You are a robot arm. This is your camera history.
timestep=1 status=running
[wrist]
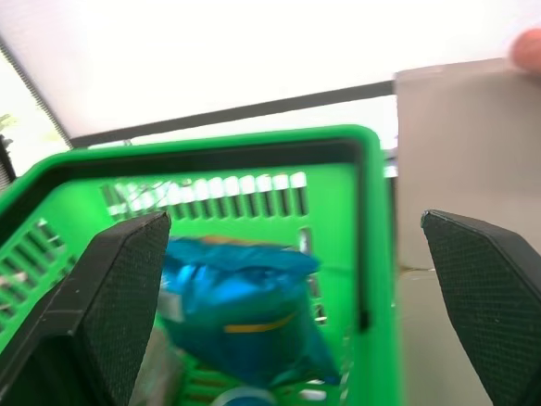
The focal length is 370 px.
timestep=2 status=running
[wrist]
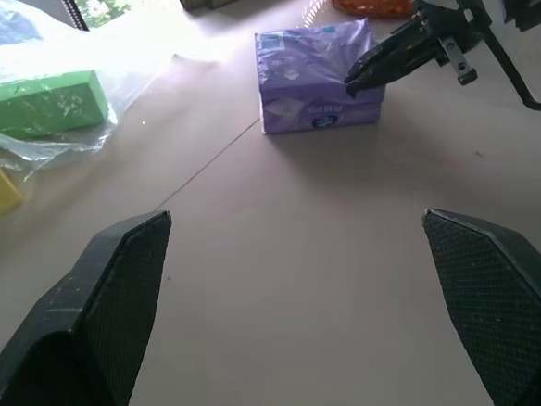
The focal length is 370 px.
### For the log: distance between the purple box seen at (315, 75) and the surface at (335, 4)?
0.277 m

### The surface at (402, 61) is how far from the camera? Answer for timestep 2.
0.289 m

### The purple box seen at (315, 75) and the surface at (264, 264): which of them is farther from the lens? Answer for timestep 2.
the purple box seen at (315, 75)

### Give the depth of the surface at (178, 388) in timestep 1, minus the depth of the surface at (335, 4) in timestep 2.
-0.240 m

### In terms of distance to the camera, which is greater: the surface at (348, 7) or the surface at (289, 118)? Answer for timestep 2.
the surface at (348, 7)

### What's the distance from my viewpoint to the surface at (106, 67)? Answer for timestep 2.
0.430 m

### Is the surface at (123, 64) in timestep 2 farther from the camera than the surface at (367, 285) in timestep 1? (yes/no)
yes

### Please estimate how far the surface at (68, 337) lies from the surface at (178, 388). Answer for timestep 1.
0.264 m

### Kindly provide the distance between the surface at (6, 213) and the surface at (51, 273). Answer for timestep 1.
0.061 m

